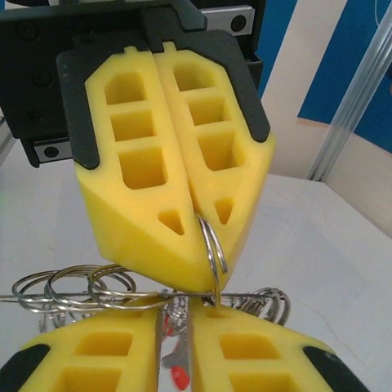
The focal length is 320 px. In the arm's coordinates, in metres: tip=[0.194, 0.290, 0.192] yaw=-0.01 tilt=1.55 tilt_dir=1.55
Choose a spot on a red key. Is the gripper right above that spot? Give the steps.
Red key: at (176, 377)
Going straight down, the gripper lands at: (174, 310)
Gap right in the image ≈ 0.049 m
Gap up in the image ≈ 0.094 m (measured in the arm's xy plane; from this camera angle, the point appears below the landing spot)
Image right, in the arm's axes = (cos(yaw), sin(yaw)) = (cos(-0.01), sin(-0.01)) = (1.000, -0.010)
Image up, in the arm's axes = (-sin(yaw), cos(yaw)) = (0.010, 1.000)
Move = gap right × image right + gap up × image up = 0.049 × (1.000, -0.010) + 0.094 × (0.010, 1.000) = (0.050, 0.094) m
New position = tip + move = (0.194, 0.290) + (0.050, 0.094) = (0.244, 0.384) m
Length of the move = √(0.050² + 0.094²) = 0.106 m
Lined up (within 0.02 m)? 0.106 ≥ 0.02, so no
